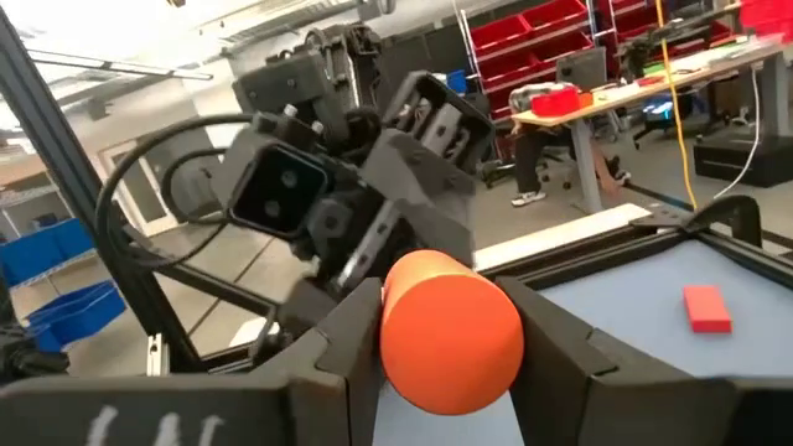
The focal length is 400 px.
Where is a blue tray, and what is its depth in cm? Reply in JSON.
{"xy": [70, 320], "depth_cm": 277.6}
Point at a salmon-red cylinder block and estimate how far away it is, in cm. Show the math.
Position in the image: (450, 328)
Endpoints: (381, 332), (522, 332)
Size in the image = 522 − 381 = 141 px
Physical size ≈ 2.8 cm
Distance from the camera = focal length × physical size / size in the image = 400 × 2.8 / 141 = 7.9 cm
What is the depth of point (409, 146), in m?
0.20
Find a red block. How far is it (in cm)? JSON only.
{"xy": [709, 317], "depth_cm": 36.7}
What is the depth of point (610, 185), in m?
2.73
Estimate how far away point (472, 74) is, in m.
3.85
